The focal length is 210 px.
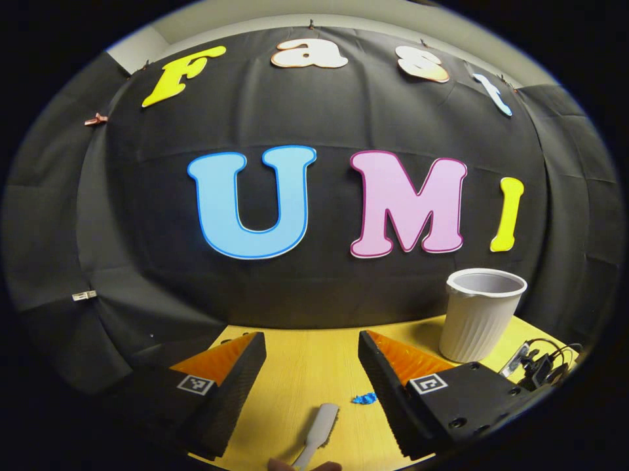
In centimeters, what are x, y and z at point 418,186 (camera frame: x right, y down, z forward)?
(25.3, -13.8, 45.4)

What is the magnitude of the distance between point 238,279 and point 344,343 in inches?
15.25

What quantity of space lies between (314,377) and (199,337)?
1.499ft

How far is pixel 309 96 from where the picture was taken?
39.6 centimetres

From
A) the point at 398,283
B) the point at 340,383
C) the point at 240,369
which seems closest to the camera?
the point at 240,369

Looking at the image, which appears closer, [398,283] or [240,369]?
[240,369]

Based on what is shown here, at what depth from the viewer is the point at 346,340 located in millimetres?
575

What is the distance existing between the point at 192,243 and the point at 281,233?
0.243 meters

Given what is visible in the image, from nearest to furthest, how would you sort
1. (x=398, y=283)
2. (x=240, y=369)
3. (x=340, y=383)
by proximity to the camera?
(x=240, y=369) → (x=340, y=383) → (x=398, y=283)

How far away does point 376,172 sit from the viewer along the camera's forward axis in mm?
440

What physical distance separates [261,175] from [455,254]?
1.887 ft

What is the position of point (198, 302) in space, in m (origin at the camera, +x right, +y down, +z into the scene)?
(-0.356, 0.234, 0.545)

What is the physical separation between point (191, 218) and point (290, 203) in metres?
0.256

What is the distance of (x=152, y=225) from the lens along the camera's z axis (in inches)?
18.47

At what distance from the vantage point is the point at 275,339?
600 mm

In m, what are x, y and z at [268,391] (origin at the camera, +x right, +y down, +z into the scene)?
(-0.108, 0.425, 0.360)

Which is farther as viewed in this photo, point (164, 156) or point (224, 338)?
point (224, 338)

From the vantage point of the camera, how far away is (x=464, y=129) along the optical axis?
41.2 centimetres

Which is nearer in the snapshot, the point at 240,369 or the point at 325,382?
the point at 240,369

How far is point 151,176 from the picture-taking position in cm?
42.5

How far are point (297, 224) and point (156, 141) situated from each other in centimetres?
48.0

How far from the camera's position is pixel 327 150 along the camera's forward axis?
428 millimetres

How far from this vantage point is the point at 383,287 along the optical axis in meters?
0.538
